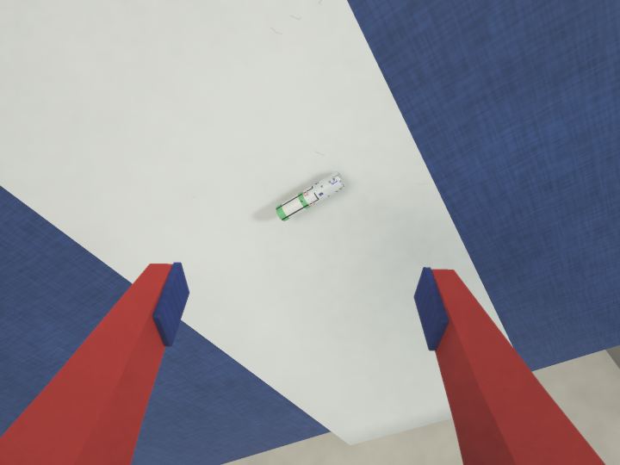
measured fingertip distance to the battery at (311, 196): 99 millimeters.
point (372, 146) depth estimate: 203 millimeters.
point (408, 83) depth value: 183 millimeters.
